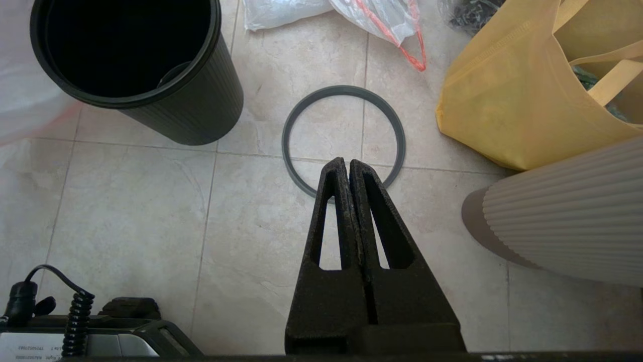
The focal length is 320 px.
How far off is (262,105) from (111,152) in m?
0.34

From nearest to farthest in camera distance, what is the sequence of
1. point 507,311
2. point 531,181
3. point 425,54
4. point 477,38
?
point 531,181 < point 477,38 < point 507,311 < point 425,54

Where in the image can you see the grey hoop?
(344, 138)

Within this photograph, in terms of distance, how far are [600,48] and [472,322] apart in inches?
19.88

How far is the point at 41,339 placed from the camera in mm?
383

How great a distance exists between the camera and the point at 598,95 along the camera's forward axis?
0.35 m

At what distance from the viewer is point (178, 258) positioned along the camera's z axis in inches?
25.05

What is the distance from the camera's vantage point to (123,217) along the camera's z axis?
648 mm

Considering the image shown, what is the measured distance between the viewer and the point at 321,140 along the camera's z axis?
681mm

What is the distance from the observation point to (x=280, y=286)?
629 millimetres

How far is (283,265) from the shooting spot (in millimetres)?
636

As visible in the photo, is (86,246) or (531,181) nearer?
(531,181)

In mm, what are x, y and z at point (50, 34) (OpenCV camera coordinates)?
(-394, -212, 454)

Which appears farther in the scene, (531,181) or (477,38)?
(477,38)

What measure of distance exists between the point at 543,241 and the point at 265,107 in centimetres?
55.7

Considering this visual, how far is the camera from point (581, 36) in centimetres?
44.9

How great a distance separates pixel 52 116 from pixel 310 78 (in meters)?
0.56

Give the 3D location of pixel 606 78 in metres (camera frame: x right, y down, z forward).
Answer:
(0.325, -0.119, 0.361)
